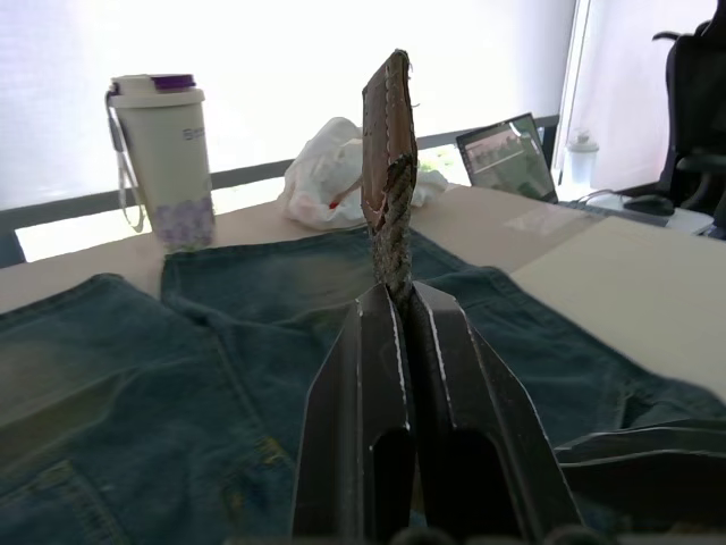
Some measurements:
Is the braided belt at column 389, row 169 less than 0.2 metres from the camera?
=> yes
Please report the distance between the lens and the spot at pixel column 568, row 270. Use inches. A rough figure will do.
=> 17 inches
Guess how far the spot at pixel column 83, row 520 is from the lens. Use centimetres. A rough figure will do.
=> 21 centimetres
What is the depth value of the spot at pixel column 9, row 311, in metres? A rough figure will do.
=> 0.38 metres
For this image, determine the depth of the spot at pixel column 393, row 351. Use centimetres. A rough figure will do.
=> 7 centimetres
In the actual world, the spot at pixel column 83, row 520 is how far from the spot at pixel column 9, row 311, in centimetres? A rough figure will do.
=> 26 centimetres
